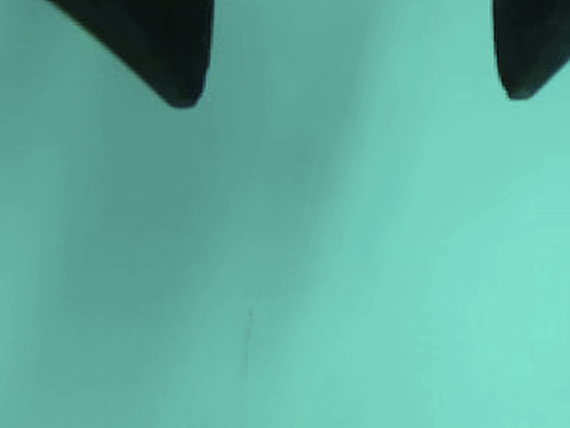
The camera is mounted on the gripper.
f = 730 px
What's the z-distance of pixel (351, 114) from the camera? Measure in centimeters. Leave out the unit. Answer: 25.4
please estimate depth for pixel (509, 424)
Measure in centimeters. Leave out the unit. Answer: 23.0
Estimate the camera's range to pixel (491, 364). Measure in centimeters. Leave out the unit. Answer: 23.4
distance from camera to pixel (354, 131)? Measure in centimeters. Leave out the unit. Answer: 25.2
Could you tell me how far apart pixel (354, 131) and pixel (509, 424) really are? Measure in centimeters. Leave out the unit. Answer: 10.9
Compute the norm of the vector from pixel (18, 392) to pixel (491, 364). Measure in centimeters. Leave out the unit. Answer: 15.6
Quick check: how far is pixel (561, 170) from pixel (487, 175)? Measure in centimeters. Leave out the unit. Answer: 2.5
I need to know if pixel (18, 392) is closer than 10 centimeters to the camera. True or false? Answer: False.
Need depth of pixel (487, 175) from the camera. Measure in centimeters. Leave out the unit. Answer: 24.4
